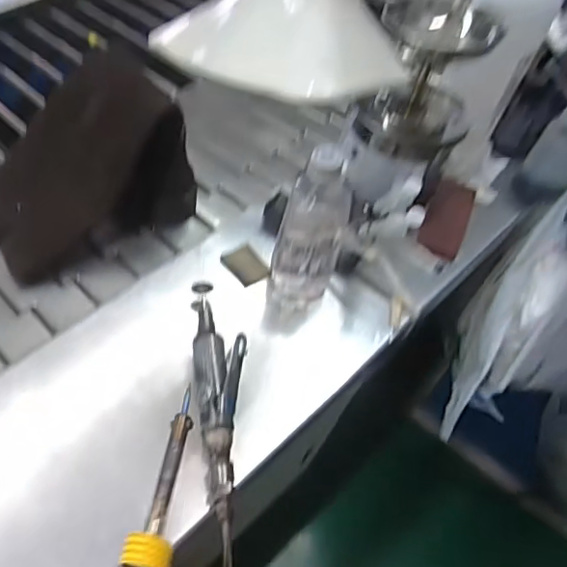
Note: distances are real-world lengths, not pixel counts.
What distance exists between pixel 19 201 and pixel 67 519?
42.3 centimetres

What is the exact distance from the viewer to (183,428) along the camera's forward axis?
0.31 meters

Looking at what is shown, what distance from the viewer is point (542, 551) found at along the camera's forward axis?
1315mm

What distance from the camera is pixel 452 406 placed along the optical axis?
811 mm

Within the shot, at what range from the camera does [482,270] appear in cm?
94.9

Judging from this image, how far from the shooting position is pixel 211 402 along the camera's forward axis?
51.0 centimetres

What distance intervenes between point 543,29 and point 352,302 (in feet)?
1.29

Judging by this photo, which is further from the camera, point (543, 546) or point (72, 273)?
point (543, 546)

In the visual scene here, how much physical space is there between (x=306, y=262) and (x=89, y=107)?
0.33 meters

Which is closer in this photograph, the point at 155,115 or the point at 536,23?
the point at 155,115

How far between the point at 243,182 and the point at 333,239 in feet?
0.92

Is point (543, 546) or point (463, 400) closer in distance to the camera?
point (463, 400)

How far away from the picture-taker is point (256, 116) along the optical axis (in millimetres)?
937

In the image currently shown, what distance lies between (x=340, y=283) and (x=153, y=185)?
0.881 ft

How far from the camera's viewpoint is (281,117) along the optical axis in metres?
0.93

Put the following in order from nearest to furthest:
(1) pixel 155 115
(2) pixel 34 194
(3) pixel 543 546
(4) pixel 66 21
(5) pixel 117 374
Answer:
(5) pixel 117 374, (1) pixel 155 115, (2) pixel 34 194, (4) pixel 66 21, (3) pixel 543 546

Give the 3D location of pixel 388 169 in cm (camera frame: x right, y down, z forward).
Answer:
(11.8, -13.9, 71.1)

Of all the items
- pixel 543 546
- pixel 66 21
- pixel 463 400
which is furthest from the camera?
pixel 543 546

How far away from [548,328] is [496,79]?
34.4 cm

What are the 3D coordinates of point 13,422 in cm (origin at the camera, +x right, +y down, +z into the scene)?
(-26.8, 13.7, 49.2)

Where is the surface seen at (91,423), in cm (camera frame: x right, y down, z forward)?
(-19.4, 14.0, 51.2)

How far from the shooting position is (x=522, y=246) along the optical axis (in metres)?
0.85

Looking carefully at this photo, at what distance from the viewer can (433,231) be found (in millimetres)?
773
